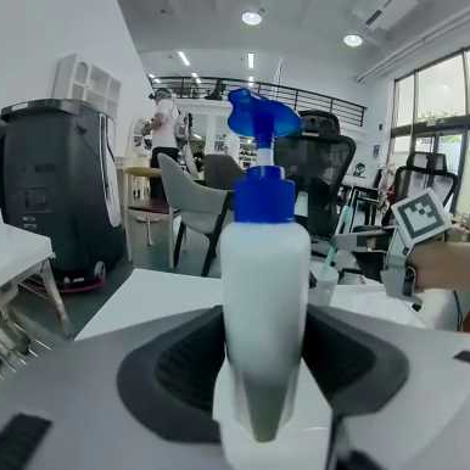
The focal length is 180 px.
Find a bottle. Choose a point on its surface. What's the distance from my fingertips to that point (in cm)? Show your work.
Where the fingertips would meet: pixel (272, 299), depth ≈ 11.0 cm
Bottle: pixel (266, 250), depth ≈ 8.1 cm
Ahead = object depth - fingertip depth = 8.1 - 11.0 = -2.9 cm
Right of the fingertips ≈ -0.5 cm
Down from the fingertips ≈ -3.8 cm
Distance = √(ahead² + right² + down²) = √((-2.9)² + (-0.5)² + (-3.8)²) = 4.8 cm
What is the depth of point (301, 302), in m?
0.087
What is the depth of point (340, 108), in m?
5.275
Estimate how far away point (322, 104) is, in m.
5.272
